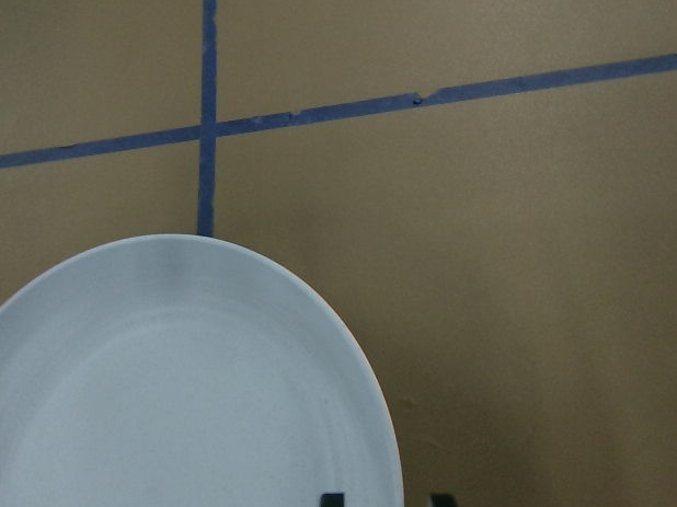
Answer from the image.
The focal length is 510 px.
Which is farther away in this picture, the spot at pixel (168, 196) or the spot at pixel (151, 249)?
Answer:
The spot at pixel (168, 196).
Depth of the spot at pixel (458, 231) from the viewer in inches? Roughly is fine.
Answer:
About 10 inches.
Range to the spot at pixel (313, 469) in inches? Roughly is fine.
Answer:
About 9 inches.
Find the distance between the spot at pixel (318, 146) and the camera. [inches] Roughly is fine.
Answer:
About 11 inches.
What depth would a depth sensor at the camera report for the spot at pixel (322, 210) in inches? Roughly is fine.
Answer:
About 11 inches.
